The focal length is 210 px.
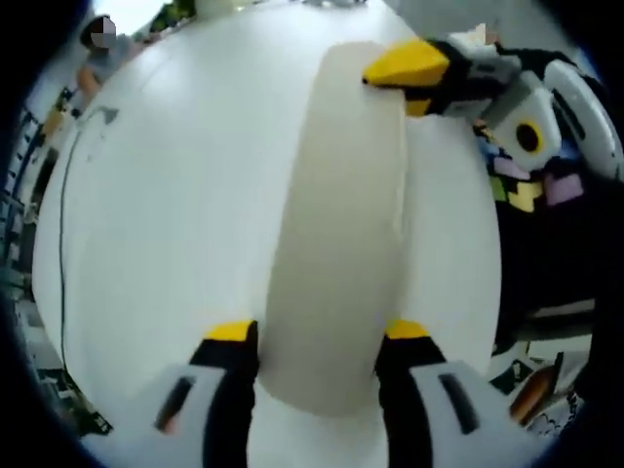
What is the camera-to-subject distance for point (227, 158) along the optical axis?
0.15 meters

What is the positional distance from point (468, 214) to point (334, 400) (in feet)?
0.55

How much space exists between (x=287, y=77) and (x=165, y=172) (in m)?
0.17

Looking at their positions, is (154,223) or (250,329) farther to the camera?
(154,223)

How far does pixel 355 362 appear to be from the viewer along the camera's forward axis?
7.7cm

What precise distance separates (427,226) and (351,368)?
0.11m

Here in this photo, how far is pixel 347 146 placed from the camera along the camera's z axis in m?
0.09

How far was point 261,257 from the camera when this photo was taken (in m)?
0.13

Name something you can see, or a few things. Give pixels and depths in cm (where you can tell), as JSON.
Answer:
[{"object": "table", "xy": [175, 194], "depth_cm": 14.2}, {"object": "case", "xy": [336, 224]}]

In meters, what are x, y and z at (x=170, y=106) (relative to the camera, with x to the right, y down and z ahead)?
(-0.193, -0.163, 0.178)

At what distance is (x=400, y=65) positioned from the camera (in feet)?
0.24

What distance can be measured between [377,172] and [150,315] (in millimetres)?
190

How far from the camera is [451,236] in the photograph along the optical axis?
134mm

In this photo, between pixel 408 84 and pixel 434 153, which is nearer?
pixel 408 84

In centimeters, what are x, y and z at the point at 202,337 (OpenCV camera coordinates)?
(-8.1, 7.6, 11.3)

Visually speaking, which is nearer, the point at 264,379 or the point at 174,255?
the point at 264,379

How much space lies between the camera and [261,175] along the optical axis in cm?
14.6

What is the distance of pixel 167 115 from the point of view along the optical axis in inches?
6.81
